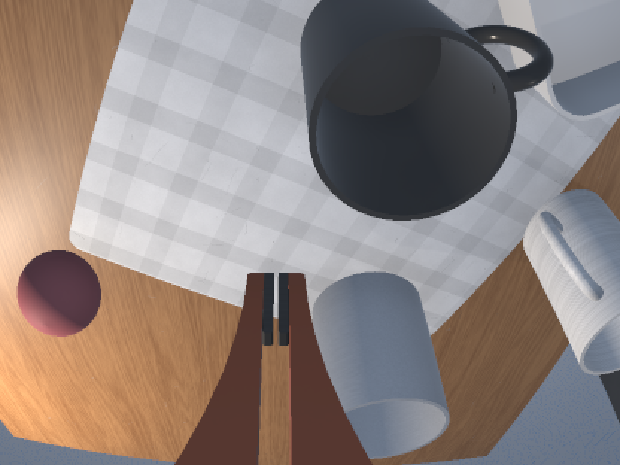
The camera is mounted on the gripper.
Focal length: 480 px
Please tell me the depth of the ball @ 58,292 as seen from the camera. 30.3 cm
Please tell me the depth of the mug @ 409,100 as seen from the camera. 27.9 cm
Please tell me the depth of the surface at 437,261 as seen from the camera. 36.9 cm
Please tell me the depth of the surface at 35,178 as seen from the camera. 30.5 cm
